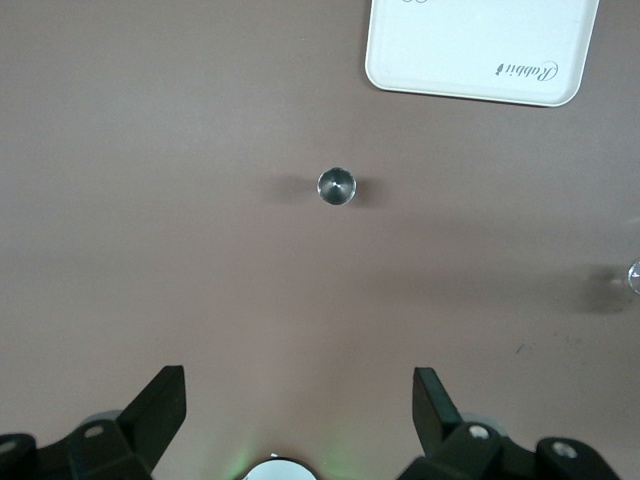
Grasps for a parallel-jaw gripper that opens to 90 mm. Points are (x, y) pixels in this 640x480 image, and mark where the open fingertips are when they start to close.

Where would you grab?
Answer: [[312, 189], [362, 182]]

